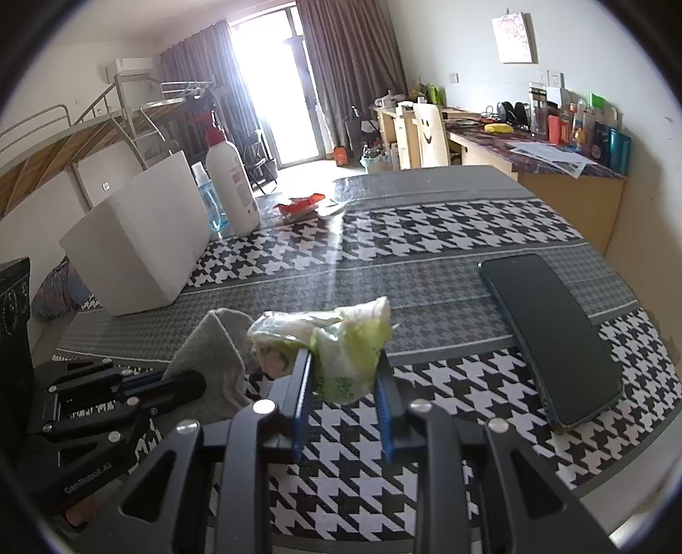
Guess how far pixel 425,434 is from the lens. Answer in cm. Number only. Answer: 6.7
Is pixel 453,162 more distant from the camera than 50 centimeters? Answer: Yes
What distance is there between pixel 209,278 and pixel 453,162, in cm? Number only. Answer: 94.5
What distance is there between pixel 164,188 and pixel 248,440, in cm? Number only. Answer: 34.1
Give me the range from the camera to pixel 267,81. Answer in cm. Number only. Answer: 267.8
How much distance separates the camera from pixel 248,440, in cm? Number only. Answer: 6.2
